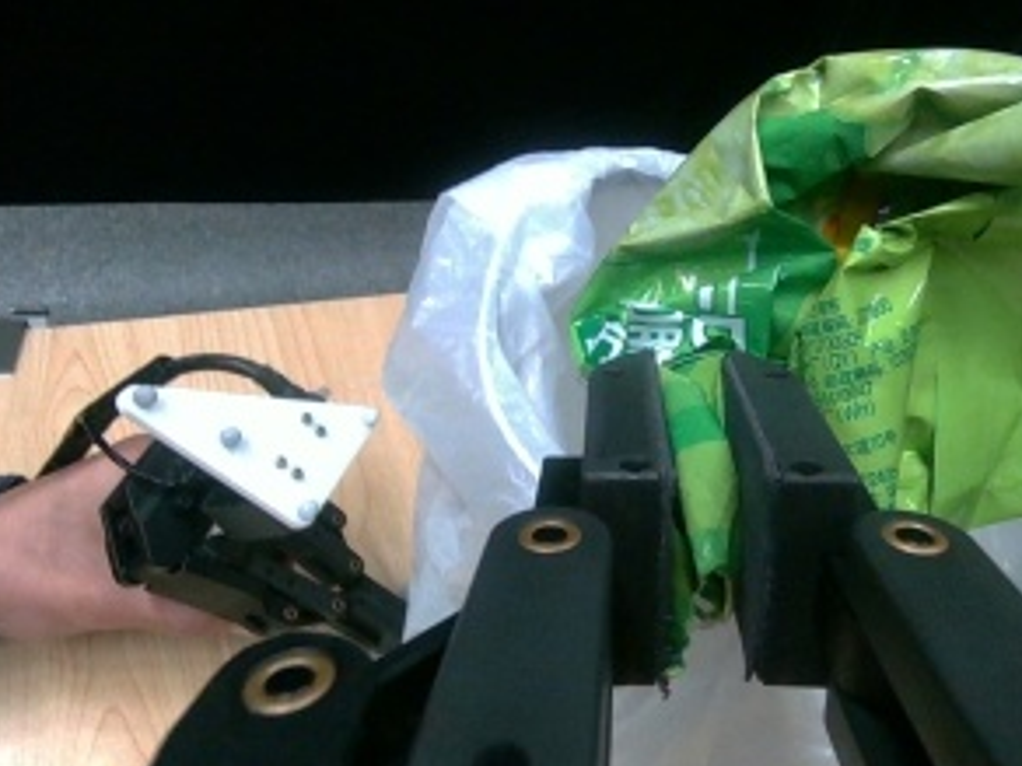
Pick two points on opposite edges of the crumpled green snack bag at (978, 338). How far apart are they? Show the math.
Physical size ~ 7.2 cm
Edge pixels: (926, 52), (1012, 519)
Size in pixels = sqrt((1012 - 926)**2 + (519 - 52)**2) = 475 px
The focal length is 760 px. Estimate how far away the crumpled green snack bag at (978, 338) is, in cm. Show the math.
Distance from the camera = focal length * physical size / size in pixels = 760 * 7.2 / 475 = 11.5 cm
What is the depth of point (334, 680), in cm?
5.7
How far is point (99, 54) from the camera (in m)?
1.053
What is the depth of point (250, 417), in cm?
25.4
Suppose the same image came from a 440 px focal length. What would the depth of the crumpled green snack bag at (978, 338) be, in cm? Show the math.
Distance from the camera = focal length * physical size / size in pixels = 440 * 7.2 / 475 = 6.7 cm
